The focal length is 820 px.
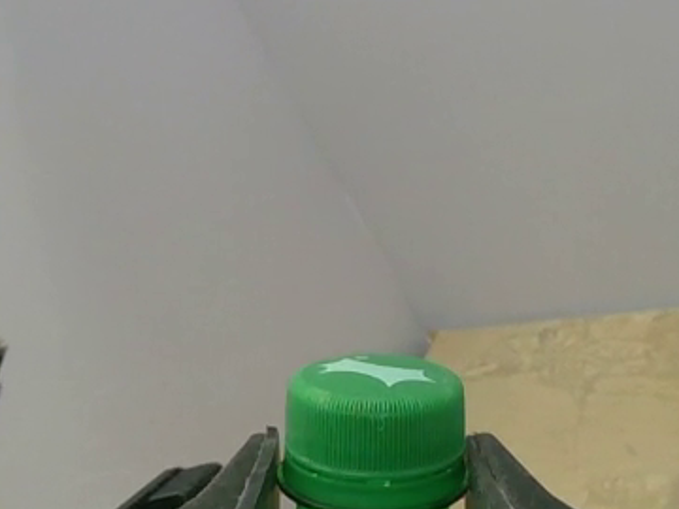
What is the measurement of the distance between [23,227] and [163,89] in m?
0.193

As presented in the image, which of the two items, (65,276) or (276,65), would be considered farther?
(276,65)

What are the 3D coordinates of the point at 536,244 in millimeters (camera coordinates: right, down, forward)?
(207, -11, 848)

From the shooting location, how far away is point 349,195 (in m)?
0.932

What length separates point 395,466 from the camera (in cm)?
12.1

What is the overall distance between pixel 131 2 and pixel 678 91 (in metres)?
0.487

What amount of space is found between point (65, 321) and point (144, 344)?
2.93 inches

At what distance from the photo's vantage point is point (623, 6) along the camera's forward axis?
664 mm

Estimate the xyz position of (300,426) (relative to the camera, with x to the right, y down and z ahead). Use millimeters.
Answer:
(-6, 27, 127)

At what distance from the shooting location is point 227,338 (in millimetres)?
772

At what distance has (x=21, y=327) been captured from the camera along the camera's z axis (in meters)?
0.630

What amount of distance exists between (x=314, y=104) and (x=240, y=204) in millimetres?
148

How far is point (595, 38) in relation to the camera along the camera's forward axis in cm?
69.1

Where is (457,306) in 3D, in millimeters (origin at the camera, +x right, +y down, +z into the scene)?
(139, 61, 954)

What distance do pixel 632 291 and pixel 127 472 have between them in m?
0.515

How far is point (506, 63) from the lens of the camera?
74.6 centimetres

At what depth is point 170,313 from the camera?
0.730 meters

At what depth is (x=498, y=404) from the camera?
826 mm

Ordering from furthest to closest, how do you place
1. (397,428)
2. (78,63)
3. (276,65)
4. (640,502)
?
(276,65)
(78,63)
(640,502)
(397,428)

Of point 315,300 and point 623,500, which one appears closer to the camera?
point 623,500

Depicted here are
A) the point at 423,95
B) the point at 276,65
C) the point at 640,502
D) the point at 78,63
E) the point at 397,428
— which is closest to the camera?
the point at 397,428

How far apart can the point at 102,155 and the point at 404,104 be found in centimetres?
30.0

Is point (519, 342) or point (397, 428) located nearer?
point (397, 428)
